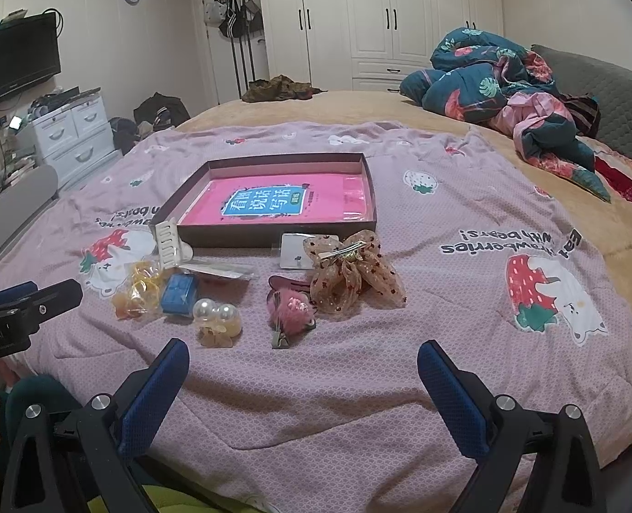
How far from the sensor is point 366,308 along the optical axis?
0.25 m

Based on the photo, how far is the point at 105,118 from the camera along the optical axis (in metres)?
1.21

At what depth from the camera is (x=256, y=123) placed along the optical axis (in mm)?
916

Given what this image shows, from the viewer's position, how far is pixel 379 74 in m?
2.22

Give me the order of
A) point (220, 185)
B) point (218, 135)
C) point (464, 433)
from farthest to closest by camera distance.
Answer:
point (218, 135) → point (220, 185) → point (464, 433)

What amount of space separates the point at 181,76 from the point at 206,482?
11.190 feet

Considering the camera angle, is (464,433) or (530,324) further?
(530,324)

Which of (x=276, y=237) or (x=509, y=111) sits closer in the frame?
(x=276, y=237)

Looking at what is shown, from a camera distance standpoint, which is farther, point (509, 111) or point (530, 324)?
point (509, 111)

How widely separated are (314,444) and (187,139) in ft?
2.77

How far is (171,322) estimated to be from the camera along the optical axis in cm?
25.0

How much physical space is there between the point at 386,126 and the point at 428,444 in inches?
28.92

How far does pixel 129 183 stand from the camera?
53.8 cm

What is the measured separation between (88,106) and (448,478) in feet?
6.44

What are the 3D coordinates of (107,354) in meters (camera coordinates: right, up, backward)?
(-0.212, -0.100, -0.217)

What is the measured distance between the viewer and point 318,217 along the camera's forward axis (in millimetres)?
389

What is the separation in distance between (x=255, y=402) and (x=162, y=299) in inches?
5.59

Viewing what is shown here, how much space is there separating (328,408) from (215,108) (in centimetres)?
160.8

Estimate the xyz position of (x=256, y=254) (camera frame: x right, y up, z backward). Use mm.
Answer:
(-71, 3, -332)

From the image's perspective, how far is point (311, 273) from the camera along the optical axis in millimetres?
301

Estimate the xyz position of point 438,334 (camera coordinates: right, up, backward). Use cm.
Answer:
(10.7, -6.7, -22.3)

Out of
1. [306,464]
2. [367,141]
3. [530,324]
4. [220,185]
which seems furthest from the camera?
[367,141]

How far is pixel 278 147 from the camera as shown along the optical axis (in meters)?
0.61
